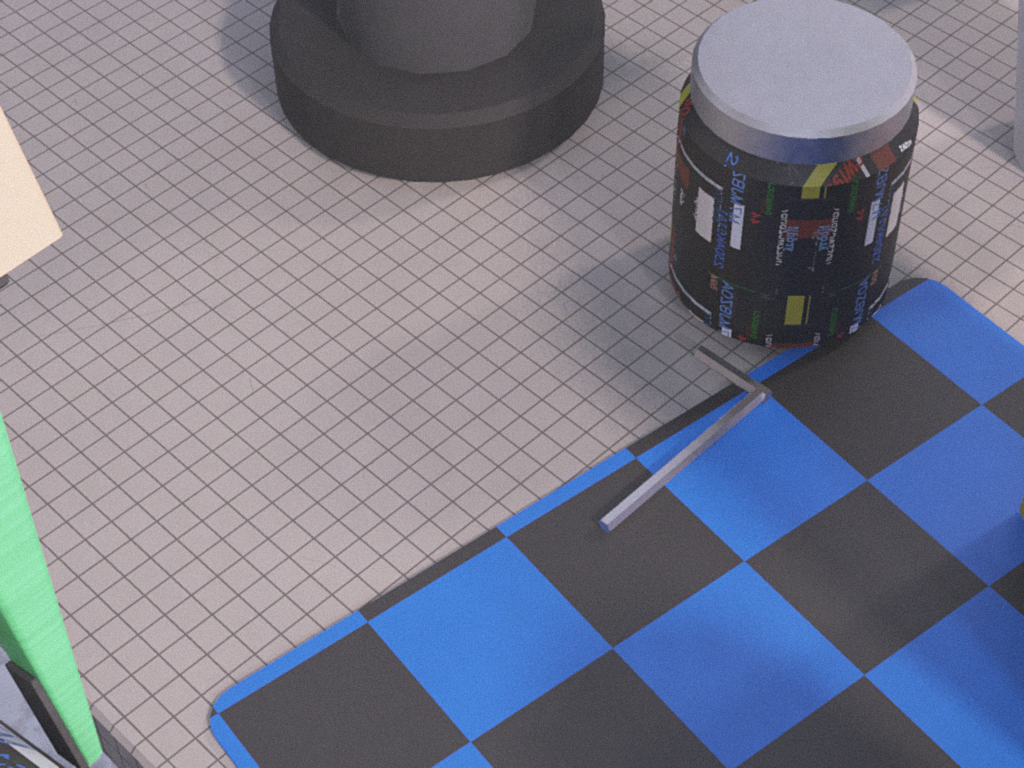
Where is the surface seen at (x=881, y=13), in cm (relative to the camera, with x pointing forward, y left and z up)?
(81.6, -16.1, 16.1)

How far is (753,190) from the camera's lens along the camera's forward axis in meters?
0.623

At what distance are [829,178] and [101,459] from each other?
10.51 inches

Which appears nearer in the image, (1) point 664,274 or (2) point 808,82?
(2) point 808,82

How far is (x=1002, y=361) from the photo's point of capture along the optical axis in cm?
67.5

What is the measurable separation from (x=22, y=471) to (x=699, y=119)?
0.861ft

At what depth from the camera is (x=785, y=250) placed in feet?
2.092

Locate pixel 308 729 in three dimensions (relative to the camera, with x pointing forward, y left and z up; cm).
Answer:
(57.7, 6.3, -10.6)

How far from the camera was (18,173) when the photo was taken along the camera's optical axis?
272mm

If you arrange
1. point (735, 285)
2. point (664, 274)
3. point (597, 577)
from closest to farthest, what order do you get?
point (597, 577) → point (735, 285) → point (664, 274)

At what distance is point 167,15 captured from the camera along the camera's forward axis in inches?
32.39

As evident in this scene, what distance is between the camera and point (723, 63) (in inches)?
24.71

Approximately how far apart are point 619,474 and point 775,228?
9.9cm

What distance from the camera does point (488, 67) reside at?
0.739 metres

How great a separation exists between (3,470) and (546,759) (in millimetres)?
308

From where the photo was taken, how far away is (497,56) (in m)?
0.742

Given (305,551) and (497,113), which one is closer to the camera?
(305,551)
